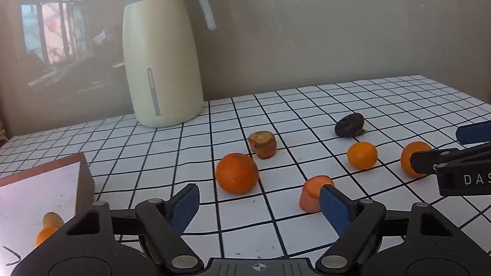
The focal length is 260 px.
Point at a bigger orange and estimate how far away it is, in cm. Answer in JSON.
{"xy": [236, 174], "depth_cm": 23.0}
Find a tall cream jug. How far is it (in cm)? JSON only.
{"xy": [160, 57], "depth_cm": 36.5}
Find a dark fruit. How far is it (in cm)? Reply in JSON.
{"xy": [349, 126], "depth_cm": 31.9}
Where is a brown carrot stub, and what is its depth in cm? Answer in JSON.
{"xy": [310, 195], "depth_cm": 20.3}
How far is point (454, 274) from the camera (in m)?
0.044
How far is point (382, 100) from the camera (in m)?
0.444
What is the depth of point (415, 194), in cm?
21.1
